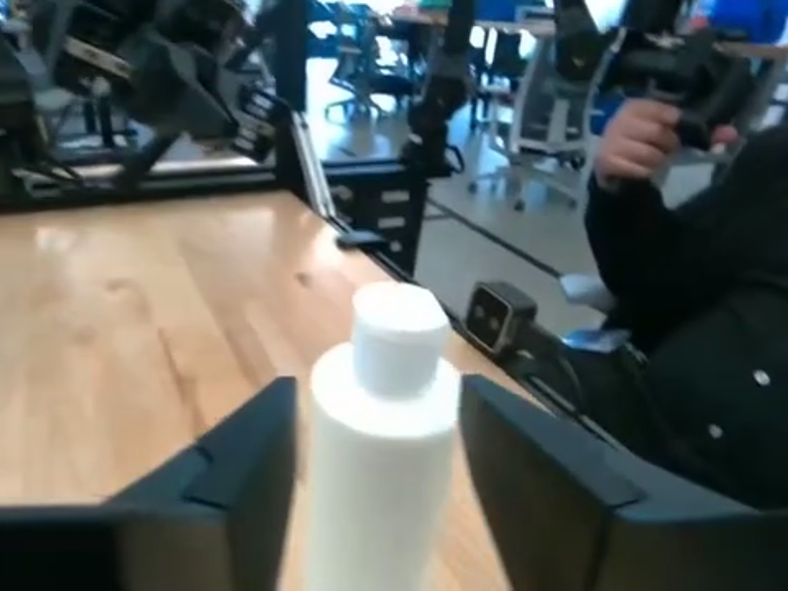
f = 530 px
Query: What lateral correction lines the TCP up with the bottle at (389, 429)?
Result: Around 0.6 centimeters to the right.
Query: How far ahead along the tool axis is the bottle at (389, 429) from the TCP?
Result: Something like 2.3 centimeters.
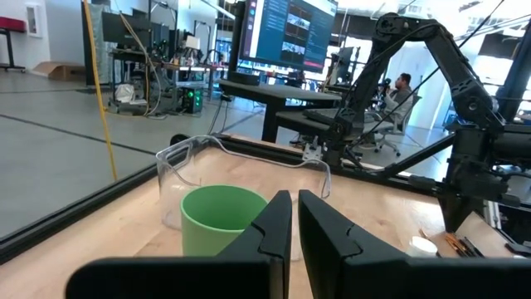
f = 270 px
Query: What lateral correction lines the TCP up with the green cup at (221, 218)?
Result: Around 6.1 centimeters to the left.
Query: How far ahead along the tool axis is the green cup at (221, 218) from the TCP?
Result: Something like 15.1 centimeters.
